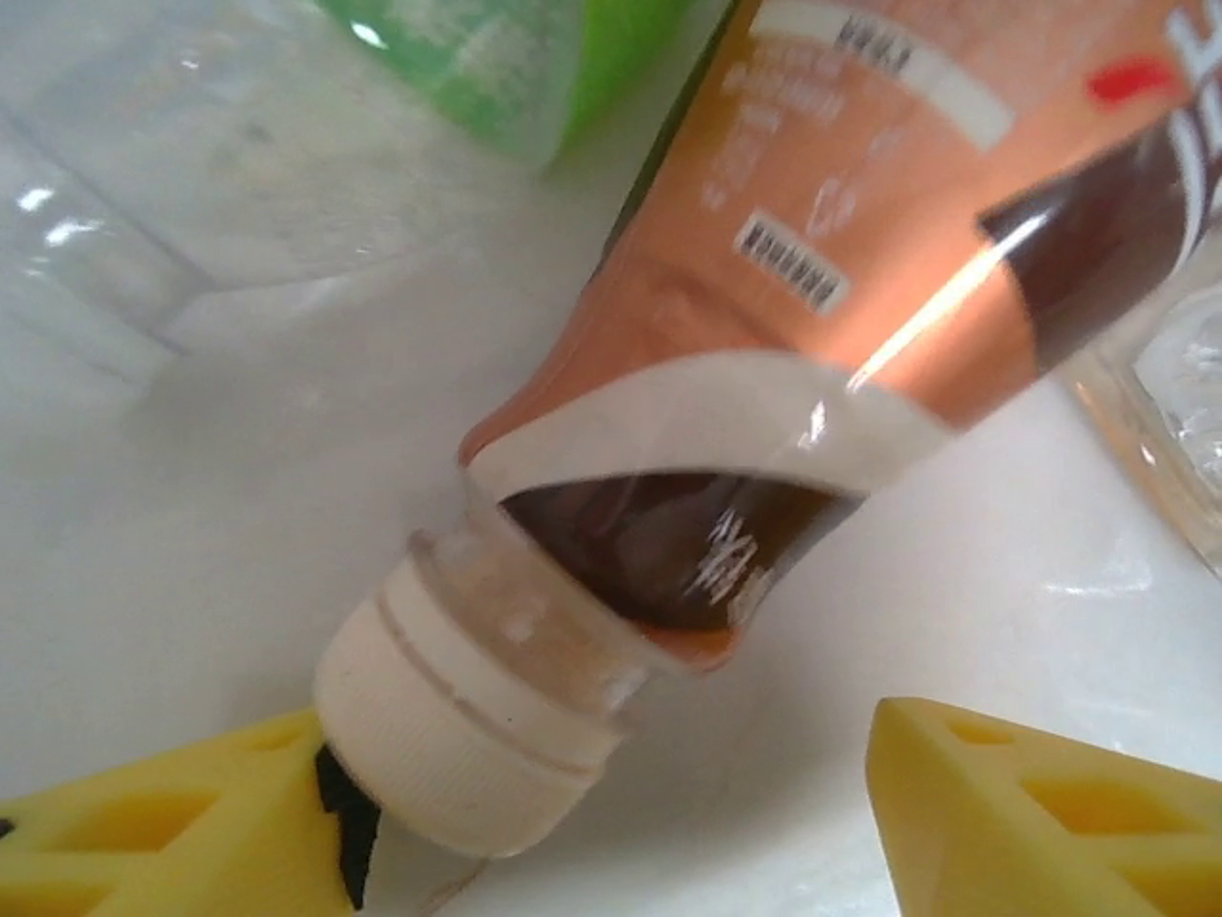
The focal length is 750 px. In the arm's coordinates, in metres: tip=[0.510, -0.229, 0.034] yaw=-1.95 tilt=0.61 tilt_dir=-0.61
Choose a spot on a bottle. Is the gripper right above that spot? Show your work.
Bottle: at (902, 201)
Spot straight below the gripper: (614, 722)
Gap right in the image ≈ 0.017 m
Gap up in the image ≈ 0.050 m
Image right, in the arm's axes = (cos(yaw), sin(yaw)) = (cos(-1.95), sin(-1.95)) = (-0.370, -0.929)
Image up, in the arm's axes = (-sin(yaw), cos(yaw)) = (0.929, -0.370)
Move = gap right × image right + gap up × image up = 0.017 × (-0.370, -0.929) + 0.050 × (0.929, -0.370) = (0.040, -0.034) m
Target = tip + move = (0.510, -0.229) + (0.040, -0.034) = (0.550, -0.263) m
Distance to move = √(0.040² + (-0.034)²) = 0.052 m
Lined up (within 0.02 m)? 0.052 ≥ 0.02, so no
